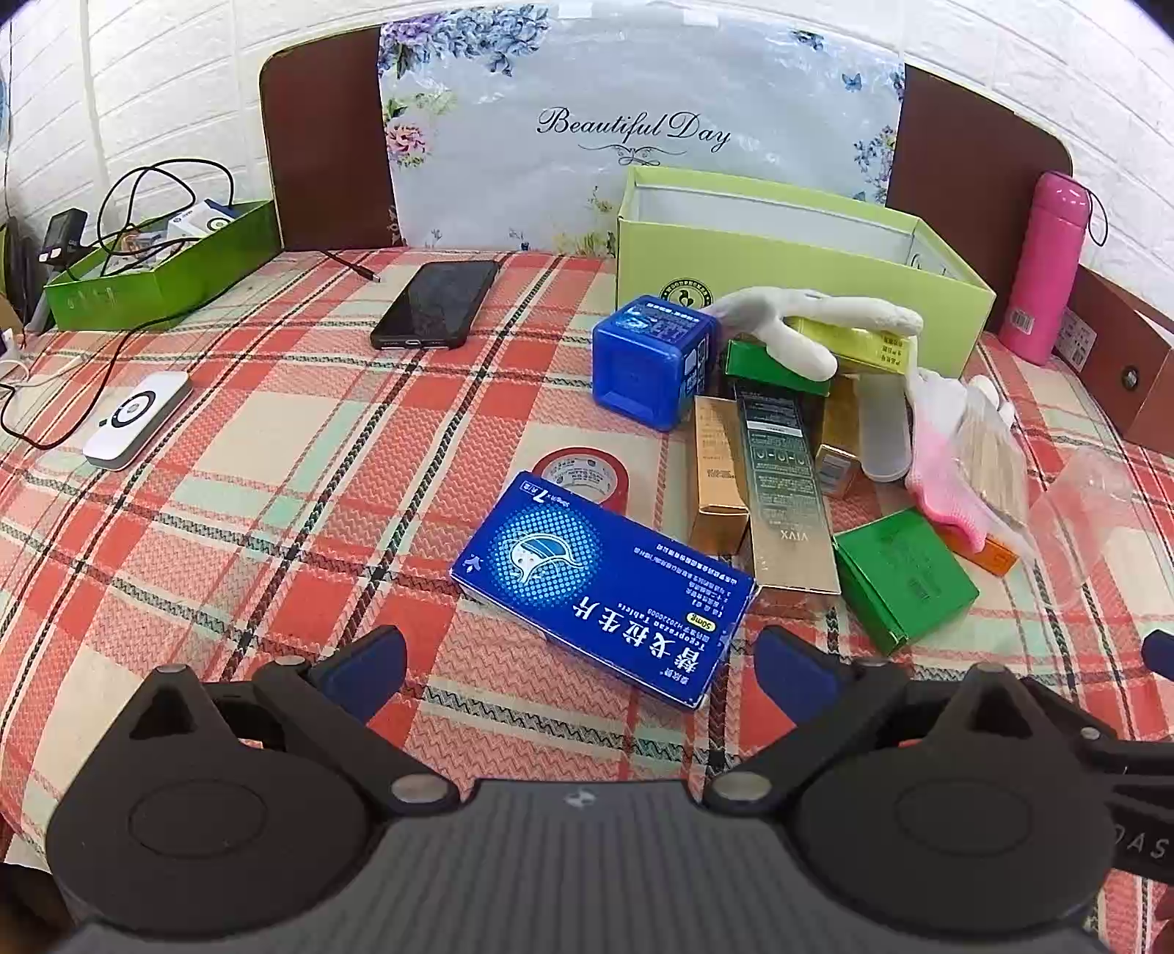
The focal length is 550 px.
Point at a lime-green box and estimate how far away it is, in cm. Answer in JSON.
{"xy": [698, 236], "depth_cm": 30.8}
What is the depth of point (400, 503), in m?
0.27
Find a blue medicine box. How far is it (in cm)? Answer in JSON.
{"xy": [650, 607], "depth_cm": 19.9}
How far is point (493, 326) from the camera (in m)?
0.38
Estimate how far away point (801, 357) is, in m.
0.23
